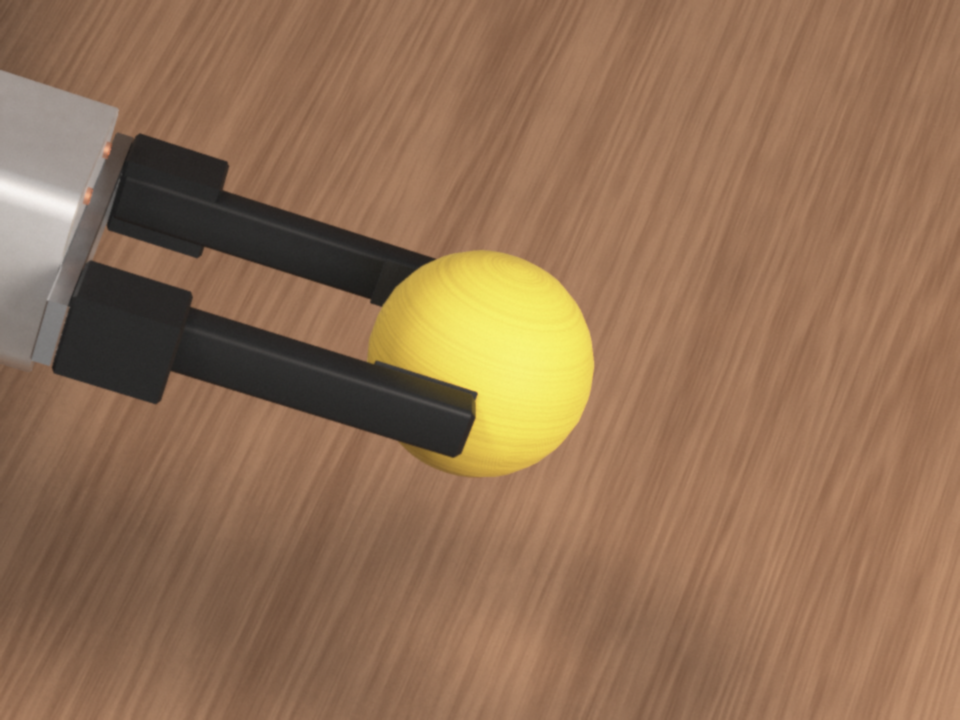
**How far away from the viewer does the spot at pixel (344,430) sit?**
Estimated at 95.6 cm.

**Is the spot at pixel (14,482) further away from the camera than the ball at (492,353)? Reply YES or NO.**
YES.

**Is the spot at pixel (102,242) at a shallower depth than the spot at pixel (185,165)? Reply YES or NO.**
NO.

